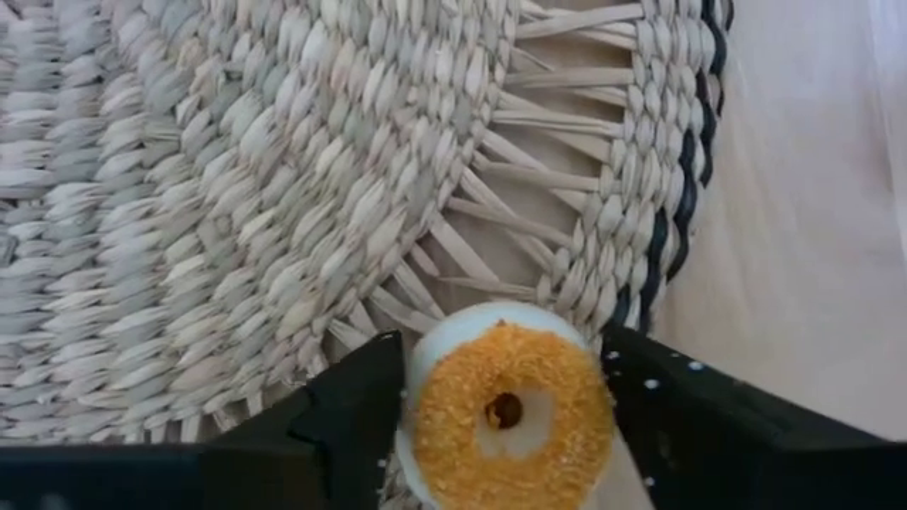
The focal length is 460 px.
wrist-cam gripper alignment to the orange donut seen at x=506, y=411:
0 mm right / 7 mm down.
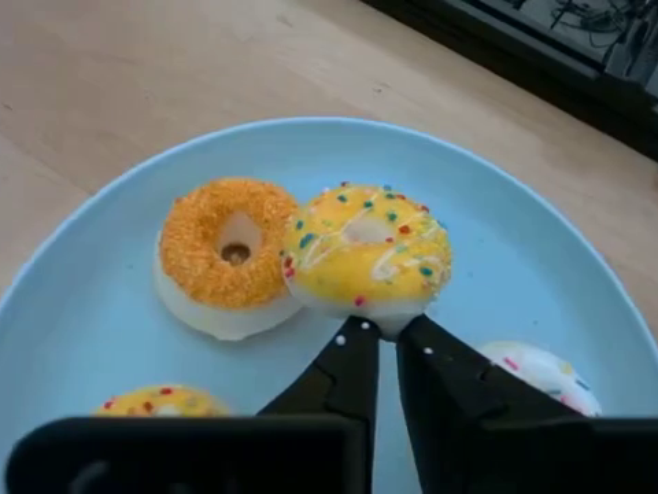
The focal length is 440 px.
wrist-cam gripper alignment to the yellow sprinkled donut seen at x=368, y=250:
5 mm left / 21 mm up.
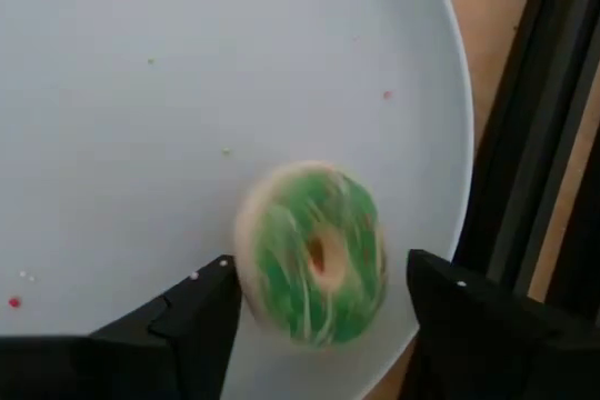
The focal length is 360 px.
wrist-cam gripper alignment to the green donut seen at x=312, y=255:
5 mm left / 11 mm up.
